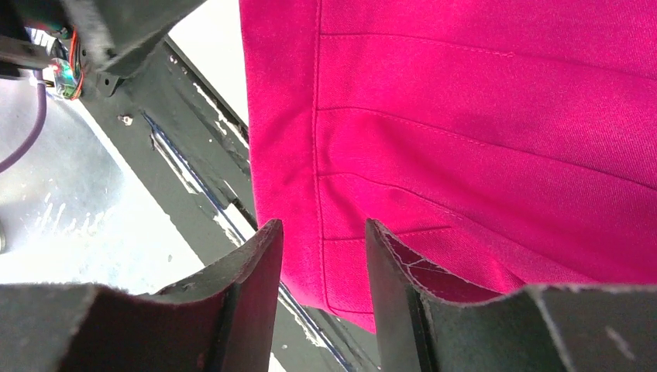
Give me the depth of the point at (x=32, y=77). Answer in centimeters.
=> The camera is 36.2 cm from the point at (x=32, y=77).
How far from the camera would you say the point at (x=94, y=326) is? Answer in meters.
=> 0.032 m, roughly.
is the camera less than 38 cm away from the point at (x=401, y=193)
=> yes
